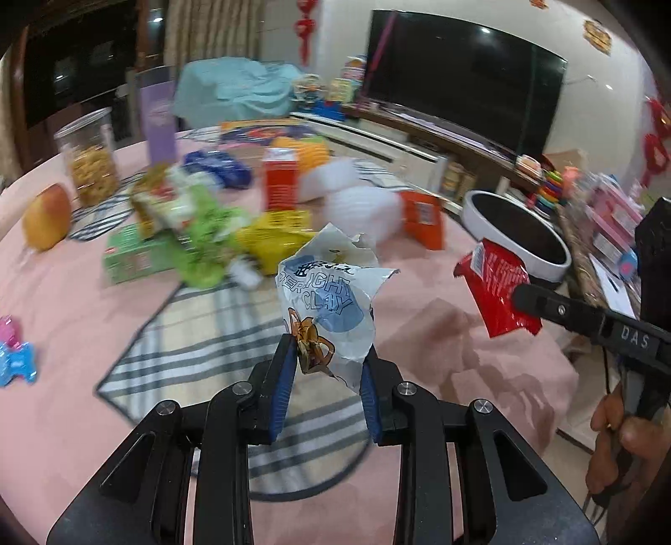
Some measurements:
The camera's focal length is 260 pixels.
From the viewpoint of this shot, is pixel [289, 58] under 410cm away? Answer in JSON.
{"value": true}
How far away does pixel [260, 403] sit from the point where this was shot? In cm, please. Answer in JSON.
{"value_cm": 7.3}
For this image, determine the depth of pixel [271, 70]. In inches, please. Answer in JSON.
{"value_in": 64.0}
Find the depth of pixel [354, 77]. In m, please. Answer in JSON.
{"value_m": 1.497}
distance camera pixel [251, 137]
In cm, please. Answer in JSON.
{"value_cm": 37.2}
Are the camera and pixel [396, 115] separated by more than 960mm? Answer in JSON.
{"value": true}
